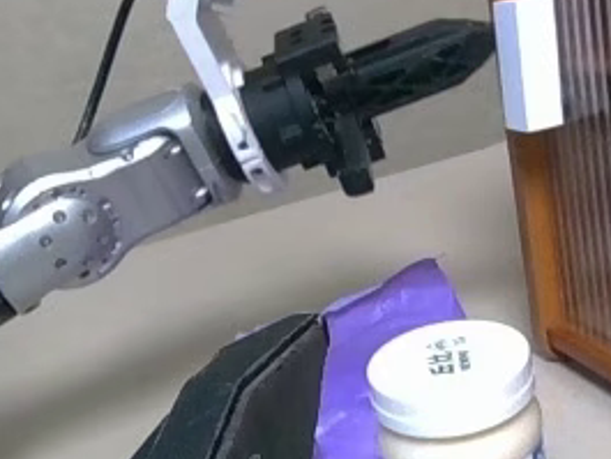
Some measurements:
distance from camera to pixel (582, 134) (cm)? Leave out the unit.
=> 35.4
depth check: pixel (19, 17) vs pixel (577, 374), which is farther
=> pixel (19, 17)
distance from camera to pixel (95, 190) (cm)? Leave out the unit.
=> 37.8
Can you tell how far pixel (381, 93) is from the camera (cm)? Leave out the unit.
=> 38.7
From the viewpoint of this shot, is pixel (349, 91) under 20 centimetres away?
=> No.
How far does the camera sit from pixel (483, 40) (cm)? Leave out the unit.
=> 38.3
distance from pixel (95, 190) to pixel (483, 40) (cm)? Leave out the unit.
=> 17.1
